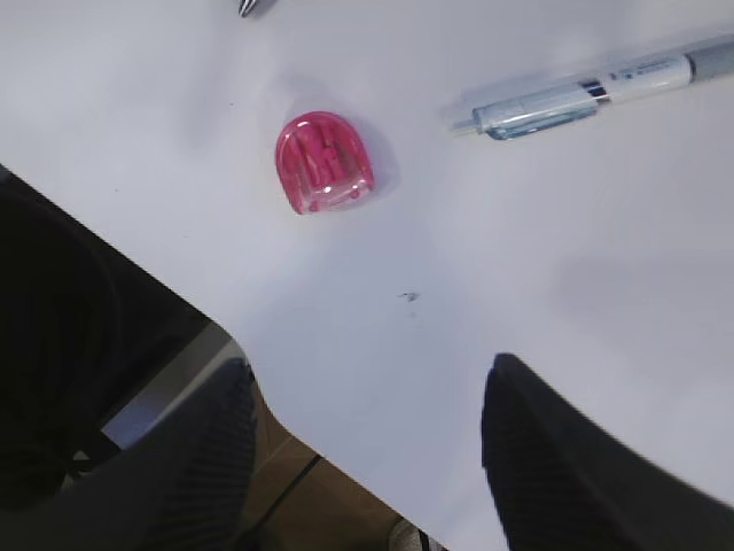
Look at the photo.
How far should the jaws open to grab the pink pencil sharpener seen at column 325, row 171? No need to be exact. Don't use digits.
four centimetres
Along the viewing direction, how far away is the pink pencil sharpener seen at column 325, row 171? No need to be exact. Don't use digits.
twenty-three centimetres
